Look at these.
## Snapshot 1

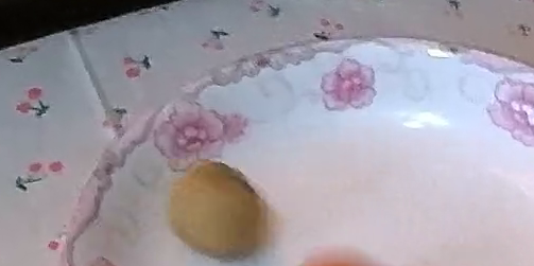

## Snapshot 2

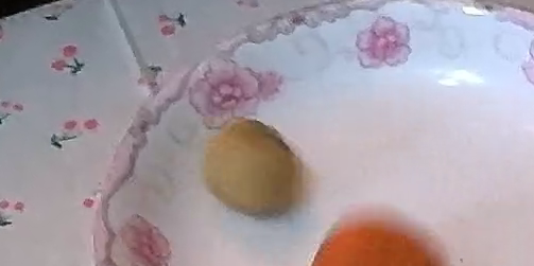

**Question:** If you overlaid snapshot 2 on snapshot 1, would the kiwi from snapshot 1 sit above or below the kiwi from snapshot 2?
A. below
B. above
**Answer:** A

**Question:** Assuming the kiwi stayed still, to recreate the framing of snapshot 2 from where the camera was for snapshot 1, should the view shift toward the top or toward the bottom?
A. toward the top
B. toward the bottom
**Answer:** B

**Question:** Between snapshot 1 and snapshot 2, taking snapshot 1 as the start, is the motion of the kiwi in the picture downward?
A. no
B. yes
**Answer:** A

